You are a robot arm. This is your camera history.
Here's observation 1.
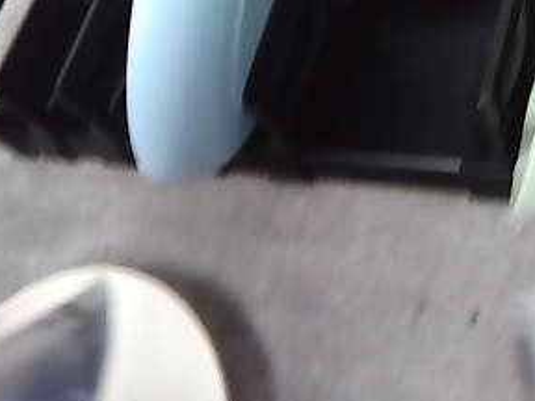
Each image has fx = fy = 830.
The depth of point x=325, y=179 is 42.4 cm.
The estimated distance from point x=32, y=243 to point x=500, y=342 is 29.1 cm.
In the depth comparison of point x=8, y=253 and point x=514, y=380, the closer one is point x=514, y=380.
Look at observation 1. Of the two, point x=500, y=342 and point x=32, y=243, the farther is point x=32, y=243.
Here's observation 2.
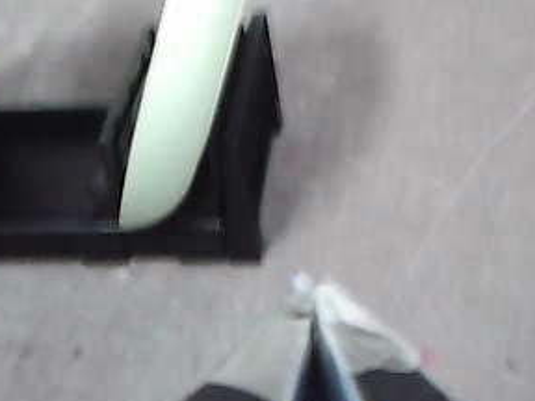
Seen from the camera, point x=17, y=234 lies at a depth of 43.9 cm.
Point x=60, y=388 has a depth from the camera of 38.8 cm.
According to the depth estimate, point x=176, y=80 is 32.6 cm from the camera.
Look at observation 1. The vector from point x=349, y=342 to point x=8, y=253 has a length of 24.0 cm.
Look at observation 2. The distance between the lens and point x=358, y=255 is 42.4 cm.
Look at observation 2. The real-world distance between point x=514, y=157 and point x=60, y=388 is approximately 26.5 cm.
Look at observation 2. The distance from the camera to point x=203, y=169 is 42.0 cm.
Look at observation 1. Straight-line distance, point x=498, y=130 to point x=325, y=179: 11.9 cm.
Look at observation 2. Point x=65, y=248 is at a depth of 43.9 cm.
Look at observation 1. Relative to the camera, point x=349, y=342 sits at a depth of 38.1 cm.
